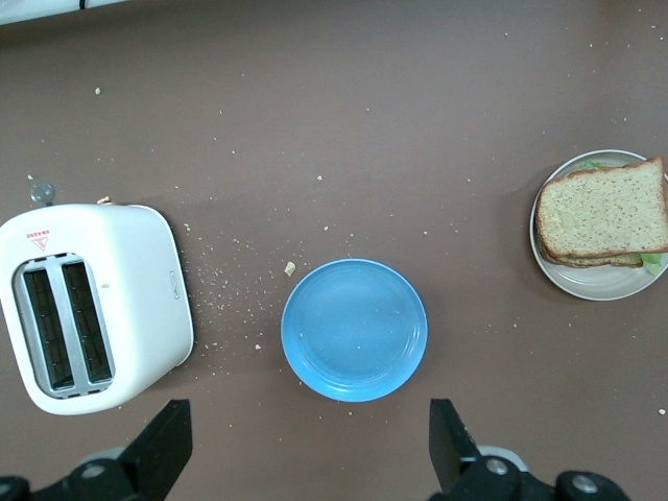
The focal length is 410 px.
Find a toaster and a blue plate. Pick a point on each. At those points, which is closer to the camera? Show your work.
Toaster: pixel (94, 297), depth ≈ 40.8 cm
Blue plate: pixel (353, 324), depth ≈ 56.3 cm
Compare the depths: 40.8 < 56.3
Answer: toaster
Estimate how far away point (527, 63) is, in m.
0.537
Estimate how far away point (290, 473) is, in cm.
58.8
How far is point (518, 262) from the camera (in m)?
0.557
